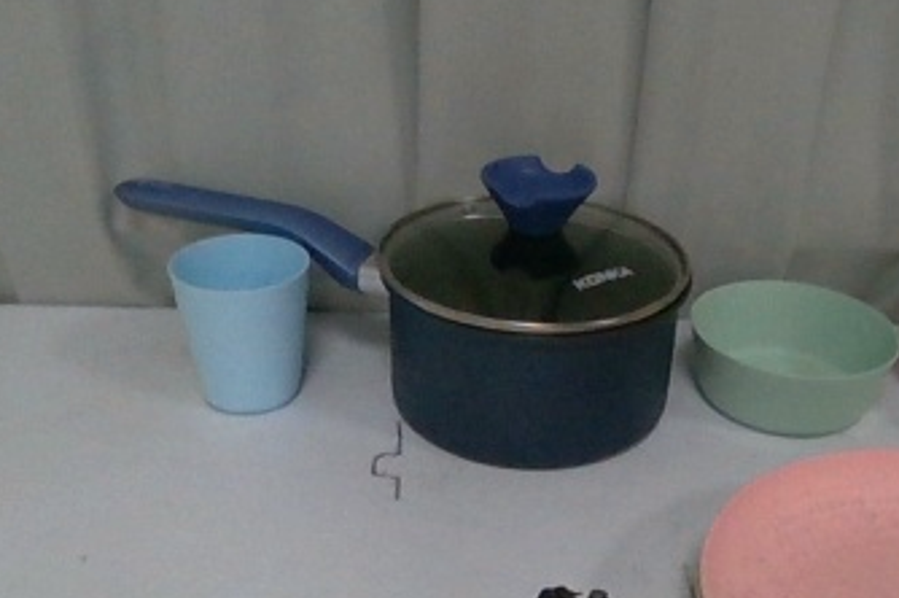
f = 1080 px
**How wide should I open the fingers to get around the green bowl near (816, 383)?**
11.4 cm

